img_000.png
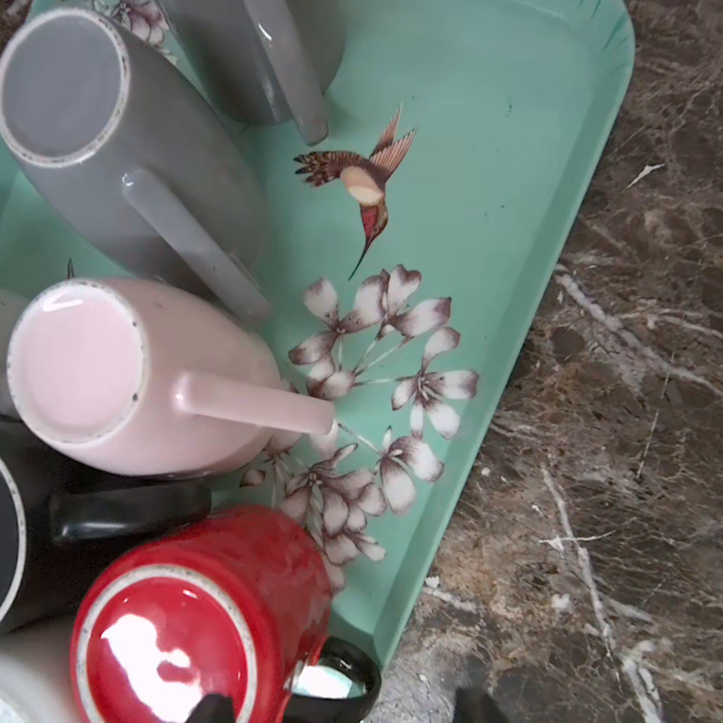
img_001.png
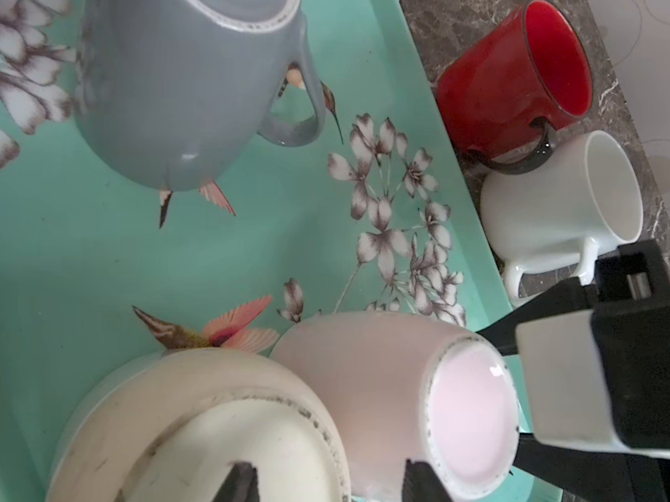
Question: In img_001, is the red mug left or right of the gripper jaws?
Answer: Right.

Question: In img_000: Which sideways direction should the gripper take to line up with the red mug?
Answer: Left.

